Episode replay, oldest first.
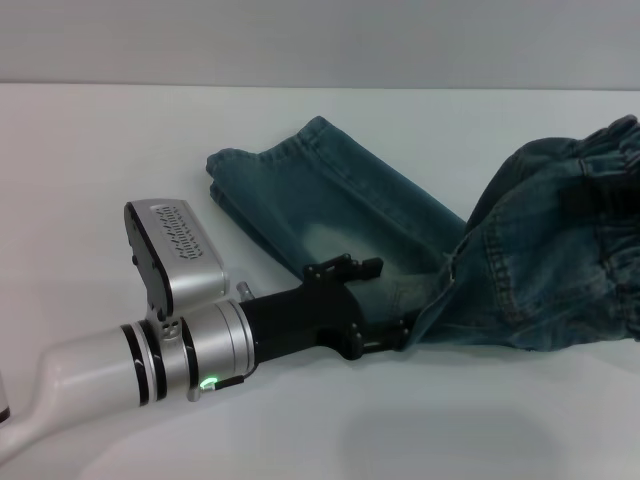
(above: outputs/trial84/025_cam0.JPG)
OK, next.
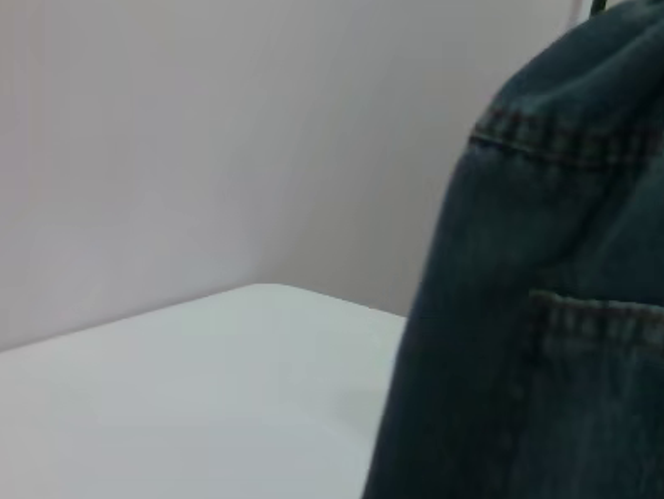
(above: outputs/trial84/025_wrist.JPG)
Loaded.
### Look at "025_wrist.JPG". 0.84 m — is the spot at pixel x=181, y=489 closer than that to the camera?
yes

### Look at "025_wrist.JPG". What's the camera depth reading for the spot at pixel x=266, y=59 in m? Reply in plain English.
The z-distance from the camera to the spot at pixel x=266, y=59 is 0.649 m.

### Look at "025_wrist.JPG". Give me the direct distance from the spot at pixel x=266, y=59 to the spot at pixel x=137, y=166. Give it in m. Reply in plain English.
The vector from the spot at pixel x=266, y=59 to the spot at pixel x=137, y=166 has a length of 0.130 m.

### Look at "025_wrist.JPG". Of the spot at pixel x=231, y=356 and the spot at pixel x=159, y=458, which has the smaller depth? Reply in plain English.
The nearer to the camera, of the spot at pixel x=231, y=356 and the spot at pixel x=159, y=458, is the spot at pixel x=159, y=458.

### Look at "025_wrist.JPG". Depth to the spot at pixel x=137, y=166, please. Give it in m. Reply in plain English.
The depth at the spot at pixel x=137, y=166 is 0.566 m.

